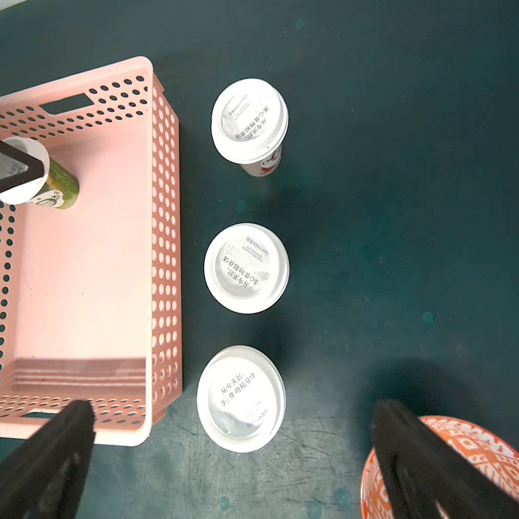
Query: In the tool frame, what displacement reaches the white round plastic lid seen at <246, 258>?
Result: right: 0.02 m, then down: 0.03 m, then forward: 0.16 m
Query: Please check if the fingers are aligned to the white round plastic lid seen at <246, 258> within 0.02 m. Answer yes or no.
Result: no
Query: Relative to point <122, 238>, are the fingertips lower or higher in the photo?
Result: lower
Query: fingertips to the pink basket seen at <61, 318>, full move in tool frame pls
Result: left: 0.21 m, then down: 0.15 m, then forward: 0.23 m
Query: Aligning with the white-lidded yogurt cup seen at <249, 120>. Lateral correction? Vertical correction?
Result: right: 0.02 m, then up: 0.07 m
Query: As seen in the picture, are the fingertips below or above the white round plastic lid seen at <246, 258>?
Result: below
